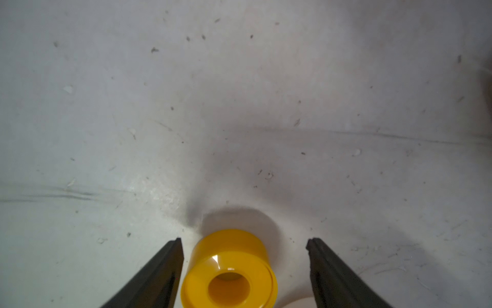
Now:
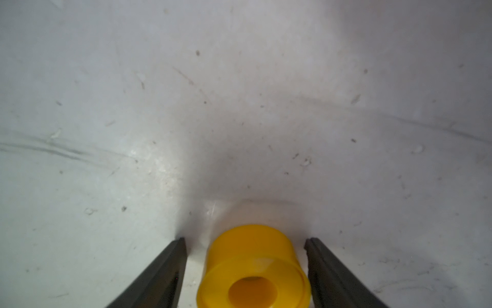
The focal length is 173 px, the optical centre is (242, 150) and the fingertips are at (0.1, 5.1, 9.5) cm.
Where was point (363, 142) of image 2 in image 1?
[311, 154]
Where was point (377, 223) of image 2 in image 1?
[340, 217]
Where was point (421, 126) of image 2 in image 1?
[354, 134]
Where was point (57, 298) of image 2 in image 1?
out of view
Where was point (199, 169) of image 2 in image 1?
[185, 193]
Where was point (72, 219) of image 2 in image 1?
[87, 249]
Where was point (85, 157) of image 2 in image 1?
[95, 197]
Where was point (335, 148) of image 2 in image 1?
[290, 161]
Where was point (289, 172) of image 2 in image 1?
[257, 186]
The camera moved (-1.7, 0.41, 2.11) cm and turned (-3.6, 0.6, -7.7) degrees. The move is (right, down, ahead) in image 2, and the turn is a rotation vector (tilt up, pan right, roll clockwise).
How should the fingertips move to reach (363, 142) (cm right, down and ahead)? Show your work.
Same point in image 1: (311, 154)
Lens distortion: small
Corrected for the turn = (311, 154) rotated by (3.6, -0.6, 7.7) degrees = (308, 152)
Parallax in x = 308 − 363 = -55 px
Pixels from centre = 308 − 242 = 66 px
Depth = (focal length × move right − pixels from centre × move ahead) / parallax = (173 × (-1.7) − 66 × 2.11) / (-55) = (-294.1 − 139.26) / (-55) = -433.36 / (-55) = 7.9 cm
Right of the camera = (x − centre x) × depth / focal length = (363 − 242) × 7.9 / 173 = 5.5 cm
Down from the camera = (y − centre y) × depth / focal length = (142 − 150) × 7.9 / 173 = -0.4 cm
From the fingertips = (right, down, depth) − fingertips = (5.5, -0.4, 7.9) − (0.1, 5.1, 9.5) = (5.4, -5.5, -1.6) cm
Between the fingers? no
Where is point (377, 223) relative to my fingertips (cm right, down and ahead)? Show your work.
Same point in image 1: (340, 217)
Lens distortion: small
Corrected for the turn = (340, 217) rotated by (3.6, -0.6, 7.7) degrees = (326, 216)
Parallax in x = 326 − 377 = -51 px
Pixels from centre = 326 − 242 = 84 px
Depth = (focal length × move right − pixels from centre × move ahead) / parallax = (173 × (-1.7) − 84 × 2.11) / (-51) = (-294.1 − 177.24) / (-51) = -471.34 / (-51) = 9.2 cm
Right of the camera ≈ 7.2 cm
Down from the camera ≈ 3.6 cm
From the fingertips = (right, down, depth) − fingertips = (7.2, 3.6, 9.2) − (0.1, 5.1, 9.5) = (7.1, -1.5, -0.3) cm
Between the fingers? no
